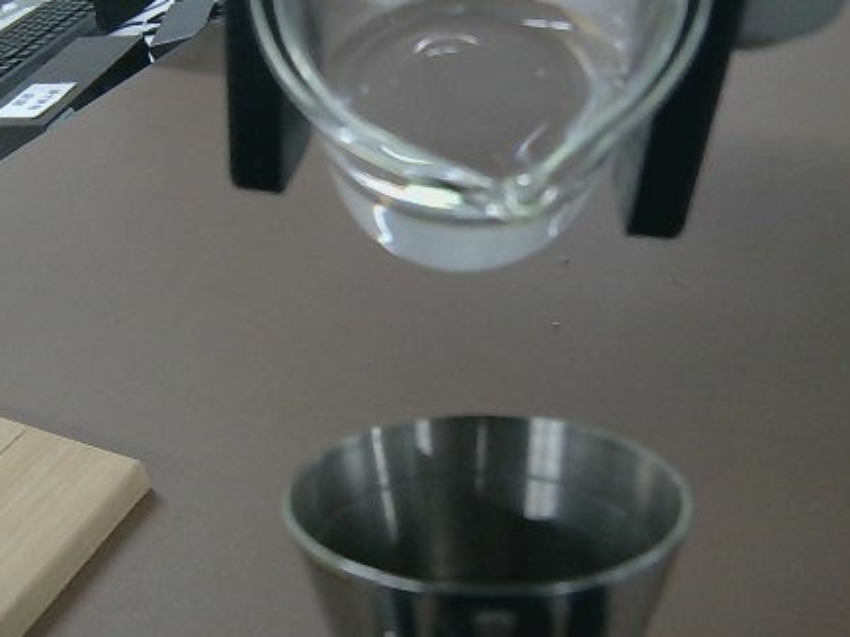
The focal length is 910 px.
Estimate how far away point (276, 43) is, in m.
0.14
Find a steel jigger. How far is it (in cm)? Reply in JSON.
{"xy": [491, 553], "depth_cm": 11.8}
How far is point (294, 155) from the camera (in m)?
0.16
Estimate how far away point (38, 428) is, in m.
0.41
